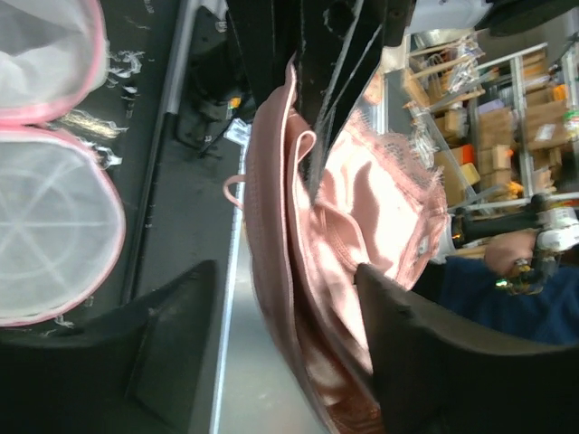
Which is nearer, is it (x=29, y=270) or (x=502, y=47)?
(x=29, y=270)

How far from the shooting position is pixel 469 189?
3281 mm

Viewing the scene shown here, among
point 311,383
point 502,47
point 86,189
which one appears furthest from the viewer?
point 502,47

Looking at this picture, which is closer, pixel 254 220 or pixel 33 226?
pixel 254 220

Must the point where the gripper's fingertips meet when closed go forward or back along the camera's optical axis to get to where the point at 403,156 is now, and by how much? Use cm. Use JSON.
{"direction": "forward", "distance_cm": 5.6}

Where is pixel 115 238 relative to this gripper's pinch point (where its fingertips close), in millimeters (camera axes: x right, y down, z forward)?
(-164, -2, 183)

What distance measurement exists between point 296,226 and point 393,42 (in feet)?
0.315

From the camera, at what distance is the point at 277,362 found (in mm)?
513

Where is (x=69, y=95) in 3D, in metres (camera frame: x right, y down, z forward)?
(-0.183, -0.103, 0.288)

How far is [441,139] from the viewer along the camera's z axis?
3558 mm

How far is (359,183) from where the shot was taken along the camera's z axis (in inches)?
7.37

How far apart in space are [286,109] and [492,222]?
969 mm

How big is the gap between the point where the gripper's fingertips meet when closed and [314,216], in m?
0.026

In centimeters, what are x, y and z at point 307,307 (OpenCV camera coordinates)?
(0.5, 2.9, 11.8)

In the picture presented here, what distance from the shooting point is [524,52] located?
324.8cm

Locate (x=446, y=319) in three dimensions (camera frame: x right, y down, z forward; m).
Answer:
(0.038, 0.024, 0.086)

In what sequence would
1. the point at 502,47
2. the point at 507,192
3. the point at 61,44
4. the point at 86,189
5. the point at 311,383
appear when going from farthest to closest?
the point at 502,47, the point at 507,192, the point at 86,189, the point at 61,44, the point at 311,383

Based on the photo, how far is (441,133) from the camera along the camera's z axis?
144.30 inches

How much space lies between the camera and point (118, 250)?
1.090ft

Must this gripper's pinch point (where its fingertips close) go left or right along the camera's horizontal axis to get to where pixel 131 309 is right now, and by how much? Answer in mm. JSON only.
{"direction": "left", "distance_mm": 39}

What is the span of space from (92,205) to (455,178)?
11.657ft

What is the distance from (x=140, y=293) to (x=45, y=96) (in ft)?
0.660

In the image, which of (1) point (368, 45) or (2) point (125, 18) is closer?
(1) point (368, 45)

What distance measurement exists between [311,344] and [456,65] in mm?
3956

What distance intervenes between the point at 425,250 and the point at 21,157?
322 mm

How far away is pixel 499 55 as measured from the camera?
340.0 centimetres

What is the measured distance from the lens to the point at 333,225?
6.66 inches
